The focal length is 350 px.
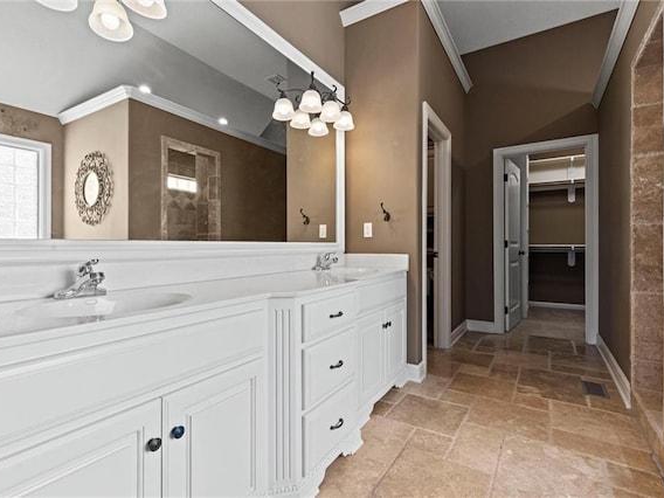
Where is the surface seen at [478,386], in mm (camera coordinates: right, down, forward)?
(1083, 1017, 2621)

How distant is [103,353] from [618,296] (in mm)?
3251

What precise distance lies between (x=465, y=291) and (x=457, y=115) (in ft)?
6.66

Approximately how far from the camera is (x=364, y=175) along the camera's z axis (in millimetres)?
2847

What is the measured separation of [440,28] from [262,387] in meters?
3.35

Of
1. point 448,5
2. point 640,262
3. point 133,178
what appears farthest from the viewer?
point 448,5

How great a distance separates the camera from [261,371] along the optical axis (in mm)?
1308

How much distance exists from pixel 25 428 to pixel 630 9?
11.1 feet

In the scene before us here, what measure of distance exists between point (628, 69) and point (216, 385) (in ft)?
10.0

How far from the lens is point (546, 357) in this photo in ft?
10.7

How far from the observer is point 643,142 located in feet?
7.07

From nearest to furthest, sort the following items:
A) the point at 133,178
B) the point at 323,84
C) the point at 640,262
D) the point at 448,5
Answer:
the point at 133,178 → the point at 640,262 → the point at 323,84 → the point at 448,5

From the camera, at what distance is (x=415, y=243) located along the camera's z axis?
267 centimetres

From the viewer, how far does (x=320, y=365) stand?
4.99ft

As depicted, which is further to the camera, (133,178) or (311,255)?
(311,255)

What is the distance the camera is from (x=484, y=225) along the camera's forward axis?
4119 mm

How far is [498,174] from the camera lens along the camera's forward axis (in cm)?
403

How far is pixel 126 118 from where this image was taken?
4.62 ft

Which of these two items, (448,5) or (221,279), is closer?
(221,279)

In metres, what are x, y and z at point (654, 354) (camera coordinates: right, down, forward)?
(1.87, 0.61, 2.09)

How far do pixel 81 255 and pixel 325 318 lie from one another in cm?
97

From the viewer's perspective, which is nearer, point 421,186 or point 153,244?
point 153,244

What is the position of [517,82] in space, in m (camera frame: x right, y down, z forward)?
(2.07, -1.87, 3.99)
